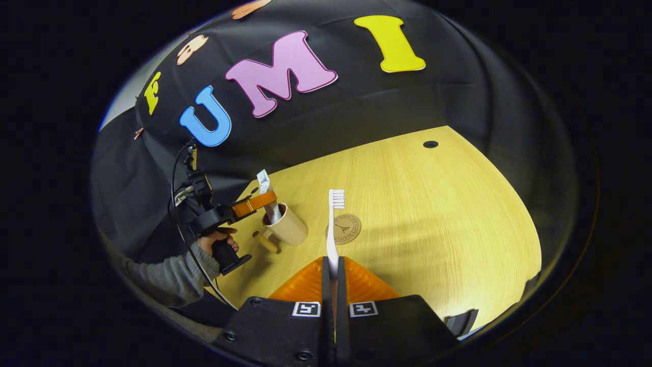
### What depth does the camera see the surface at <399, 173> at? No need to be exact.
0.43 m.

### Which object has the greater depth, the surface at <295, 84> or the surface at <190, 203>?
The surface at <190, 203> is more distant.

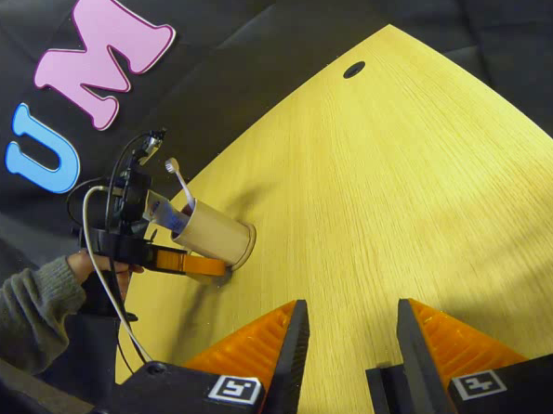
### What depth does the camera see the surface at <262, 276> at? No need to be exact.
0.39 m.

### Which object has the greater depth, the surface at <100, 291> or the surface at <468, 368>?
The surface at <100, 291> is more distant.

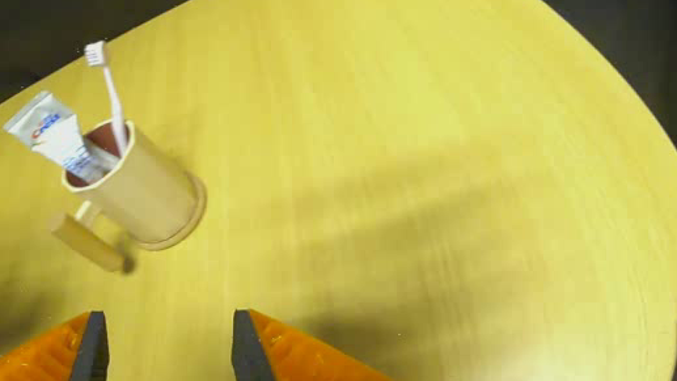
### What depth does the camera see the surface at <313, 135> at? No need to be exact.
0.37 m.

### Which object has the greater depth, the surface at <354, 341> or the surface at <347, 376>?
The surface at <354, 341> is more distant.

